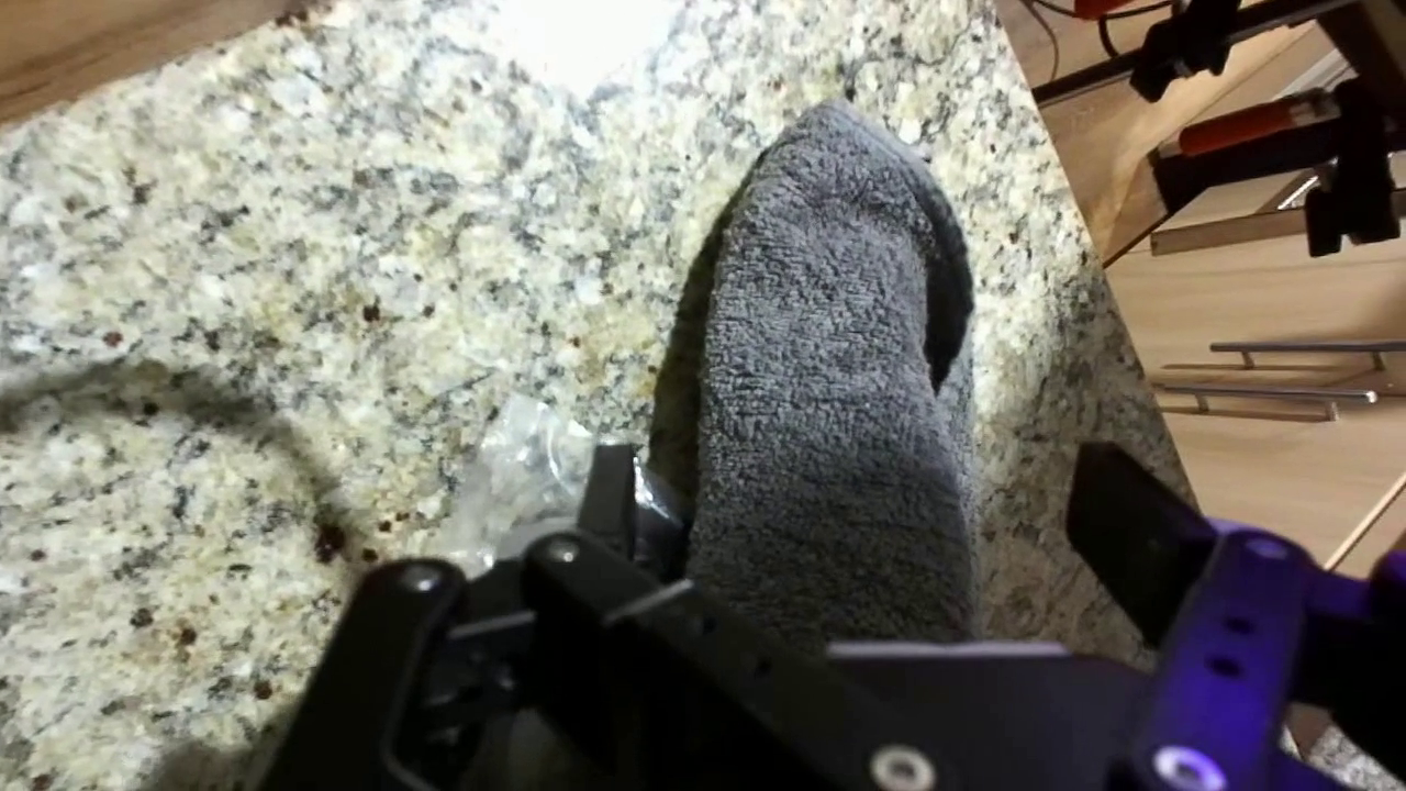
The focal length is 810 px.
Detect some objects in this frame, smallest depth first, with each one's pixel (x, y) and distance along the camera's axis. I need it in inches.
1. gray towel: [836, 455]; 9.3 in
2. clear plastic bag: [528, 471]; 10.1 in
3. orange-handled clamp: [1304, 109]; 19.7 in
4. wooden cabinet: [1286, 469]; 29.1 in

